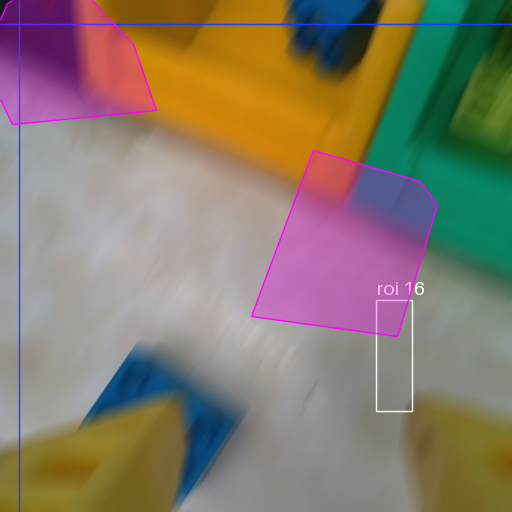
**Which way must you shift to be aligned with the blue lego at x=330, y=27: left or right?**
right

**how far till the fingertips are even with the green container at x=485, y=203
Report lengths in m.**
0.06

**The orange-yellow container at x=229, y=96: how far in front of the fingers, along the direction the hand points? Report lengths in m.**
0.10

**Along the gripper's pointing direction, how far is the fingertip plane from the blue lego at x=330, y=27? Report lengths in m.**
0.13

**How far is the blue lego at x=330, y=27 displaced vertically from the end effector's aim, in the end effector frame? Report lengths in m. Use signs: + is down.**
-0.08

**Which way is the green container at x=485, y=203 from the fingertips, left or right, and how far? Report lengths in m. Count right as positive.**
0.06

